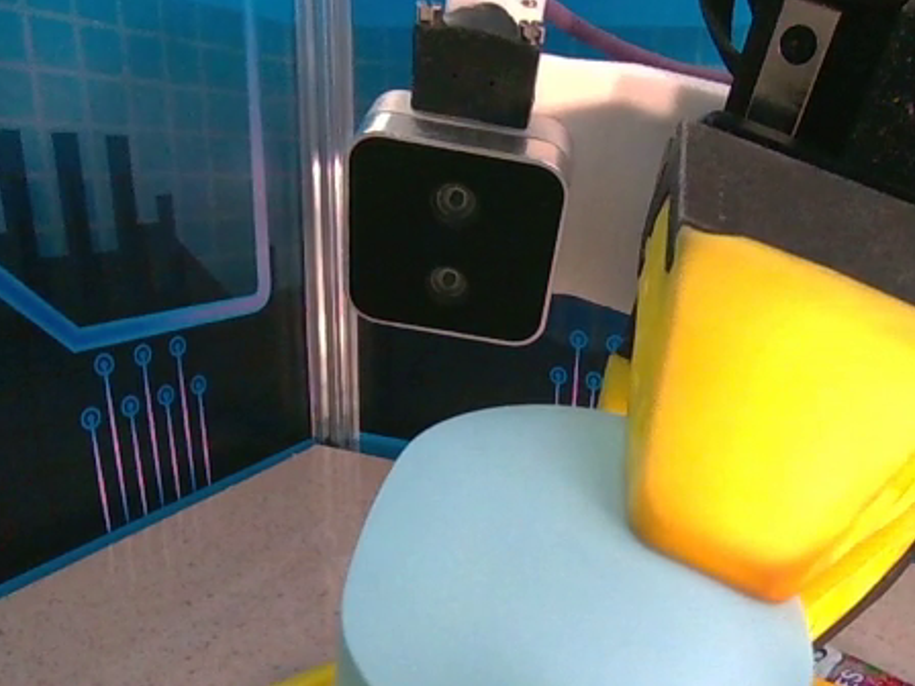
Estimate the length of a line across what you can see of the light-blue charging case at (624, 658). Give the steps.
Actual size: about 3.7 cm
Edges: (340, 658), (809, 658)
Size in the image = 809 - 340 = 469 px
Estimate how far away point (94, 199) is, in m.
0.587
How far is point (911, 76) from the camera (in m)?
0.112
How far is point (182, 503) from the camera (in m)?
0.703
